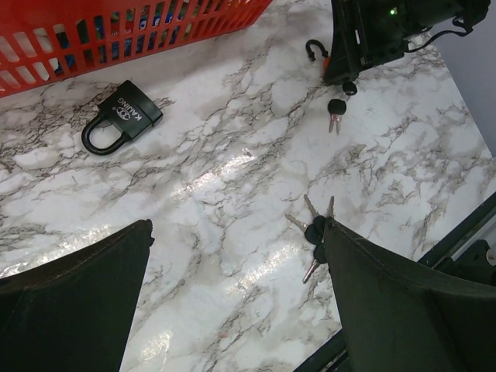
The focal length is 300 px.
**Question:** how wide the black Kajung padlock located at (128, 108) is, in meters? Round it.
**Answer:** 0.05 m

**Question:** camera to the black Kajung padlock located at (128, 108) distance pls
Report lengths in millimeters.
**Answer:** 339 mm

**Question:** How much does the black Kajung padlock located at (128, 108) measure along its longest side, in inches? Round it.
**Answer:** 3 in

